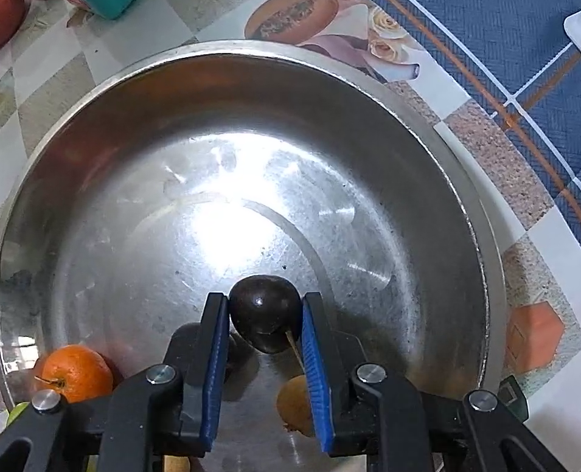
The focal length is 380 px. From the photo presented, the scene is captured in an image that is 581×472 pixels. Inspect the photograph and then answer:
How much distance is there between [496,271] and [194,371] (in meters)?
0.096

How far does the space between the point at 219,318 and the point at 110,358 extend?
0.101 metres

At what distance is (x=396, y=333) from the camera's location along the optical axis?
0.466 feet

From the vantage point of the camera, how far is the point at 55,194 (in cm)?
16.6

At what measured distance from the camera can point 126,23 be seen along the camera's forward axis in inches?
7.79

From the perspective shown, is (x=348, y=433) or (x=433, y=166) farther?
(x=433, y=166)

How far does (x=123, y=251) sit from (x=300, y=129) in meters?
0.104

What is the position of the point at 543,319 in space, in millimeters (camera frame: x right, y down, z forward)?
(108, 37, 130)

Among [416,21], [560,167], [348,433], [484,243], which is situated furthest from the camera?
[416,21]

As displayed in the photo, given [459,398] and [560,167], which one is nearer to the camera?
[459,398]

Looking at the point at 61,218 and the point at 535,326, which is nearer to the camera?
the point at 535,326

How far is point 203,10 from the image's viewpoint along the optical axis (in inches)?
7.31

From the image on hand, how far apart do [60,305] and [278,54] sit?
168 millimetres

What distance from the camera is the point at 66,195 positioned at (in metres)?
0.170

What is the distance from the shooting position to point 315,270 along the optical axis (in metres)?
0.154

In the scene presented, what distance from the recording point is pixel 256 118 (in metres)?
0.161

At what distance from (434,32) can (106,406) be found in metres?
0.201

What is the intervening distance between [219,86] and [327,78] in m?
0.050

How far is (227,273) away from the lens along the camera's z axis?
162 mm

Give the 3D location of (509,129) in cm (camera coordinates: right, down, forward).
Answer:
(10.1, -4.6, 14.5)

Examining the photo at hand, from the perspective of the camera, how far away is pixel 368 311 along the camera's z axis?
147 millimetres

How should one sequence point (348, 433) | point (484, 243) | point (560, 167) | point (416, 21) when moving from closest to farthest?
point (348, 433), point (484, 243), point (560, 167), point (416, 21)

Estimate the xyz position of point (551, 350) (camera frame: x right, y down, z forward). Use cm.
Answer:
(11.3, 5.1, 12.7)
